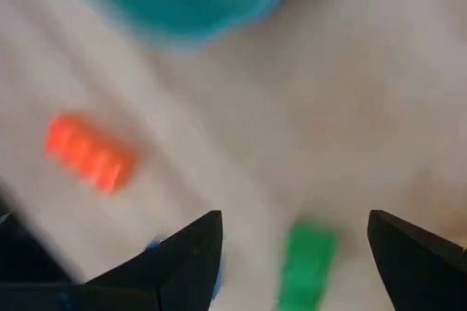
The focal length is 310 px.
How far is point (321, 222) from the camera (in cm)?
21.0
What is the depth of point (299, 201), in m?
0.210
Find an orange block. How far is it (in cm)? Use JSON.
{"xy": [89, 151], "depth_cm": 22.0}
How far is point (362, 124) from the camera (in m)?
0.180
